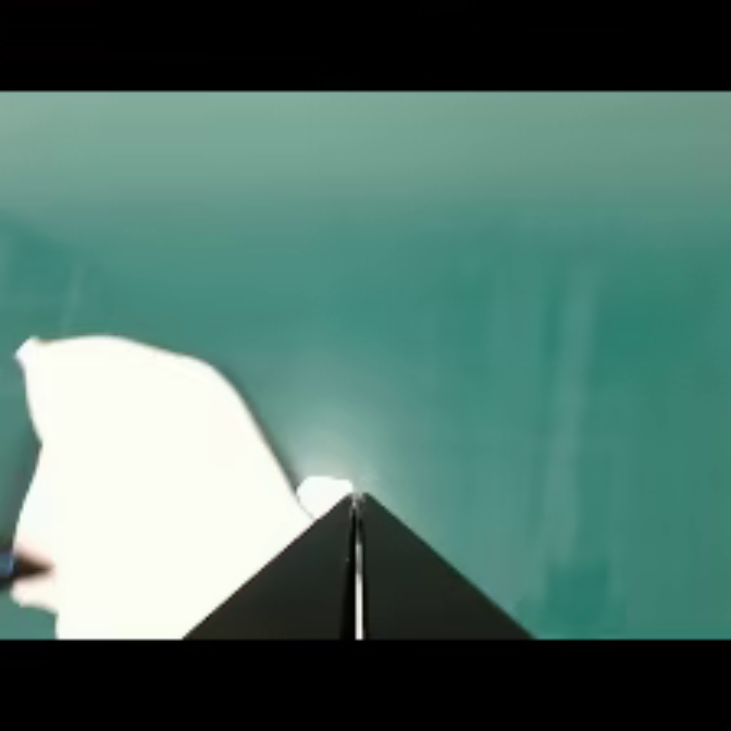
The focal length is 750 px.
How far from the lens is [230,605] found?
0.364ft
